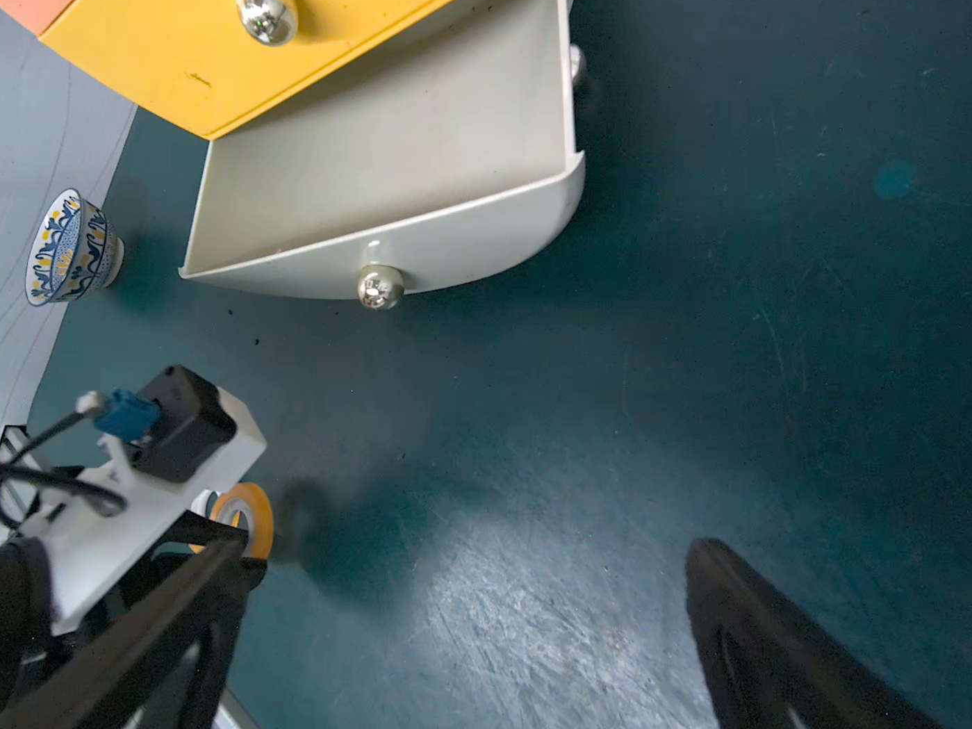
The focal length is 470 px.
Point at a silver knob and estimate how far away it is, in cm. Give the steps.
Location: (265, 3)
Opposite edges: (240, 17), (295, 3)
Size in the image = sqrt((295 - 240)^2 + (17 - 3)^2) = 57 px
Real size: about 2.2 cm
Depth = focal length * real size / size in the image = 470 * 2.2 / 57 = 18.1 cm
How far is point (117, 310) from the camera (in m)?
0.50
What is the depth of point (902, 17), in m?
0.19
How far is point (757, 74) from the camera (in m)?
0.22
